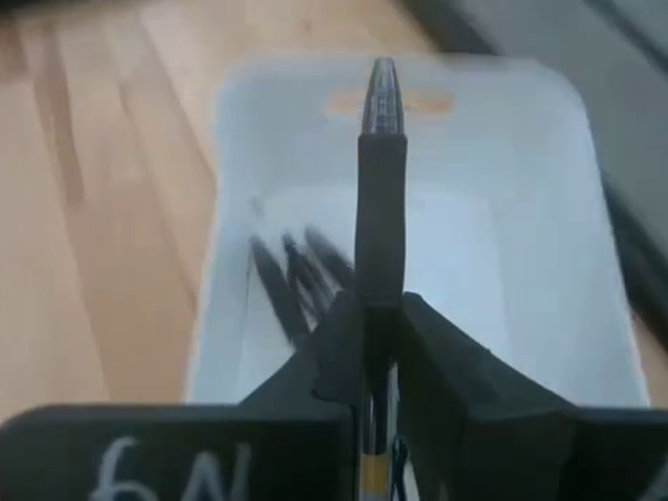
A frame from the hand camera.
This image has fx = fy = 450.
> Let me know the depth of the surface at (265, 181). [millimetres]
About 230 millimetres
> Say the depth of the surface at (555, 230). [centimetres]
About 18.5 centimetres
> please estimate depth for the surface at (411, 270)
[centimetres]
About 23.0 centimetres
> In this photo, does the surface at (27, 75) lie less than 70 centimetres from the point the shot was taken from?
Yes
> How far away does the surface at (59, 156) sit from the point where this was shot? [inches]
About 10.4 inches
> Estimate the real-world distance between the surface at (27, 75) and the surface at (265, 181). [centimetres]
About 19.1 centimetres
